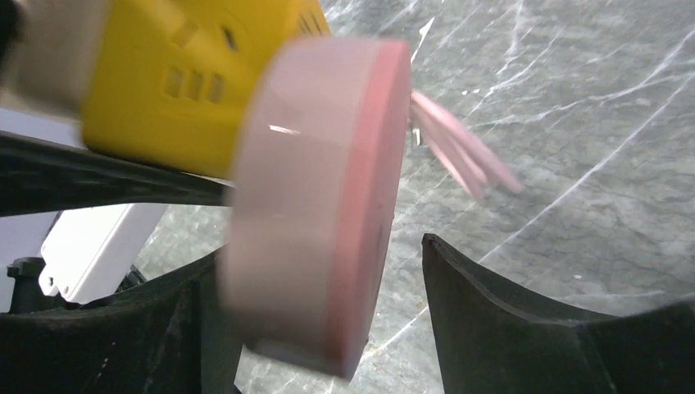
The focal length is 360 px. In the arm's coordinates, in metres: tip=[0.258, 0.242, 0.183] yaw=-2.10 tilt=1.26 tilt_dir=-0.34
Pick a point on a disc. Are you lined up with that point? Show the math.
Disc: pixel (320, 205)
Going straight down, the gripper lands at: (451, 280)
Gap right in the image ≈ 0.040 m (measured parallel to the ground, though from here the point appears left of the landing spot)
Gap up in the image ≈ -0.011 m (measured parallel to the ground, though from here the point appears above the landing spot)
Image right, in the arm's axes = (cos(yaw), sin(yaw)) = (cos(-2.10), sin(-2.10)) = (-0.505, -0.863)
Image up, in the arm's axes = (-sin(yaw), cos(yaw)) = (0.863, -0.505)
Move = gap right * image right + gap up * image up = 0.040 * (-0.505, -0.863) + (-0.011) * (0.863, -0.505) = (-0.030, -0.029) m
Target = tip + move = (0.258, 0.242) + (-0.030, -0.029) = (0.228, 0.213) m
Distance to move = sqrt((-0.030)^2 + (-0.029)^2) = 0.042 m
Lined up (within 0.02 m)? 0.042 >= 0.02, so no
